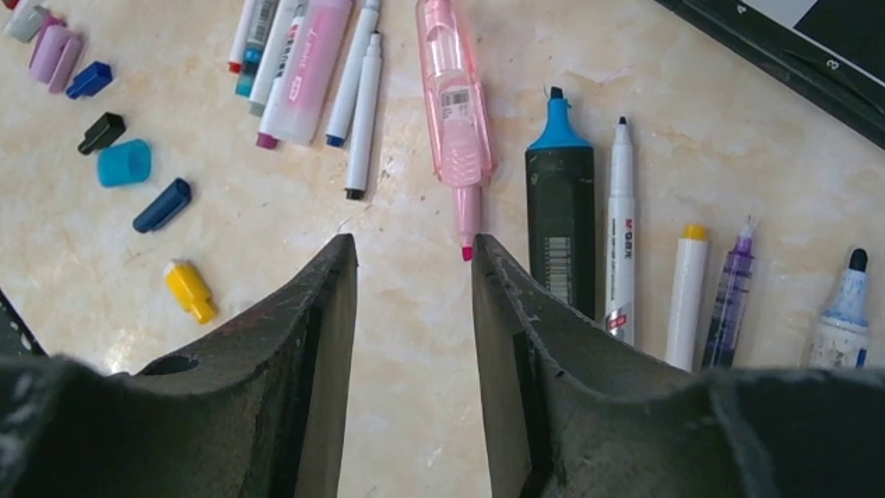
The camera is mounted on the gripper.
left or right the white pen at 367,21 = Left.
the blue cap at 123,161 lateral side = Left.
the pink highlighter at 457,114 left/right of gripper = Right.
